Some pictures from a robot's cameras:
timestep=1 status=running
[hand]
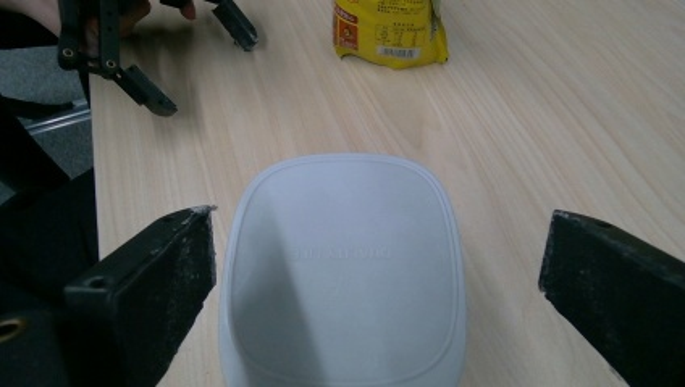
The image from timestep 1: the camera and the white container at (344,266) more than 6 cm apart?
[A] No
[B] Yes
B
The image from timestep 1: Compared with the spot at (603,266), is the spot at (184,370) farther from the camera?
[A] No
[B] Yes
B
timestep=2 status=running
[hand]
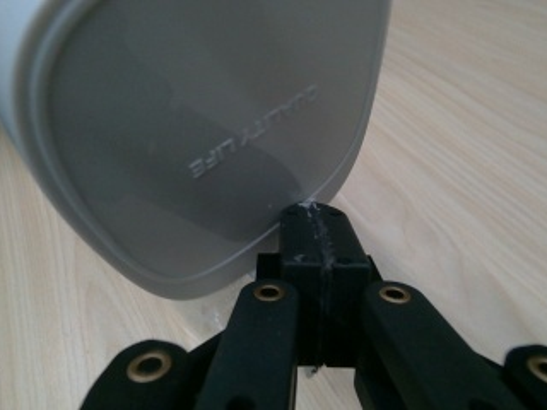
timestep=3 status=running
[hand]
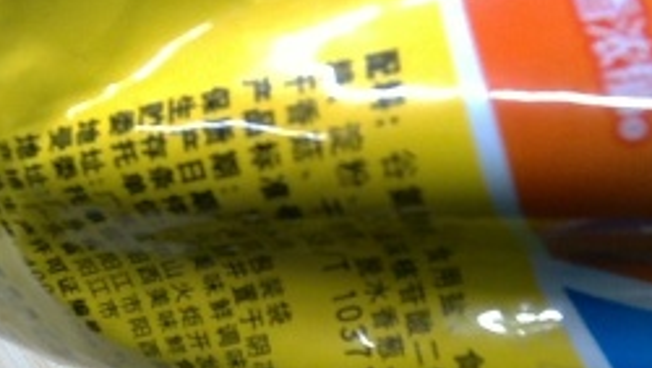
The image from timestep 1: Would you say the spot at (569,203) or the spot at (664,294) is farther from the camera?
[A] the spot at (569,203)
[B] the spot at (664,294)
A
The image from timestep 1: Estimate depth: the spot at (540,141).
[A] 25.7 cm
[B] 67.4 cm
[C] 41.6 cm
A
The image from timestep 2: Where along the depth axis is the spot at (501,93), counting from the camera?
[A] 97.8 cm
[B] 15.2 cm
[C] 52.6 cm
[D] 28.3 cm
D
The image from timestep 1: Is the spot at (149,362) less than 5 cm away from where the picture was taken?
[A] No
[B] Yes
A
